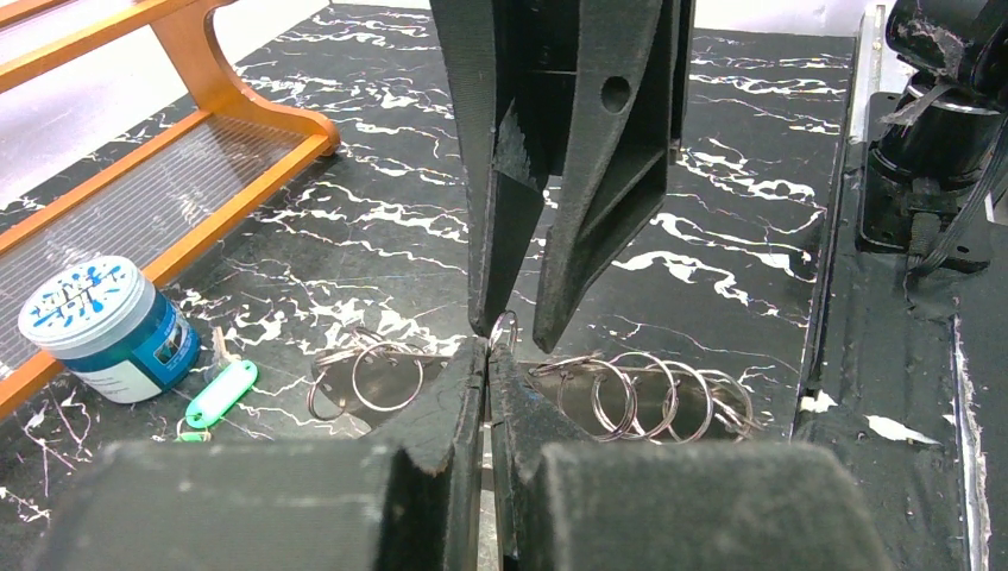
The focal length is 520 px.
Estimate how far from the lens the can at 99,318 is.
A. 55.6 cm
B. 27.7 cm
B

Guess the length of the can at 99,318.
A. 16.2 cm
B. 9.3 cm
B

